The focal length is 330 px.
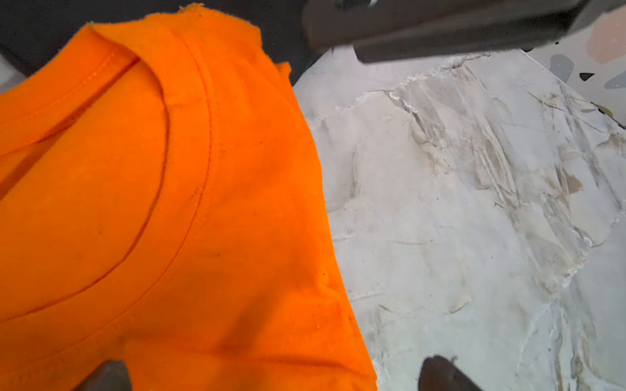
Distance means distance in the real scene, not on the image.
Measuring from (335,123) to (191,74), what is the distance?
0.348 ft

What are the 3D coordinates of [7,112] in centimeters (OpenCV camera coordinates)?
(-11.8, -3.0, 11.3)

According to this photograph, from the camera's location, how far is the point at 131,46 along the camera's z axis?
0.391 feet

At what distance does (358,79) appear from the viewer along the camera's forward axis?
0.231m

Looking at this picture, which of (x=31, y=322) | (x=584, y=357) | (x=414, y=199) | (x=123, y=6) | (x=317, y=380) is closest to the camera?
(x=31, y=322)

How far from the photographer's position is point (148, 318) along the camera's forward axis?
118mm

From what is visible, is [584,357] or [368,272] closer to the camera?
[368,272]

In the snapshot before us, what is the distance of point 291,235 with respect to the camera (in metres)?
0.142

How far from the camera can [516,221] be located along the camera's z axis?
0.834 ft

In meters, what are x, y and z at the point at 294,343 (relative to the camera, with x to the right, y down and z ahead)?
(-0.008, 0.056, 0.132)

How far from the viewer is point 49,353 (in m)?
0.103

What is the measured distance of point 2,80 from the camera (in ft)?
0.443

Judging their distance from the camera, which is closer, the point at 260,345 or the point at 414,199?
the point at 260,345

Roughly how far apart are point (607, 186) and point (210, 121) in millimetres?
357

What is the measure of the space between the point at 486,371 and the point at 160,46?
234 millimetres

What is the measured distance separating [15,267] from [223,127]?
88mm

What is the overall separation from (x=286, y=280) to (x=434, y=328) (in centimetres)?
10.6

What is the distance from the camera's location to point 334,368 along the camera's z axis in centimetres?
13.5

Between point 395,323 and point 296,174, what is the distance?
100 mm

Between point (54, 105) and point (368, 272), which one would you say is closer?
point (54, 105)

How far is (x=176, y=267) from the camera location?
4.89 inches

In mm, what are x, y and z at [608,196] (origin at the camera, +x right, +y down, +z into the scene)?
(255, 0, 314)

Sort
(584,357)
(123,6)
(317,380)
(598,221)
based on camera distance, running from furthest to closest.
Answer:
(598,221) > (584,357) > (123,6) > (317,380)
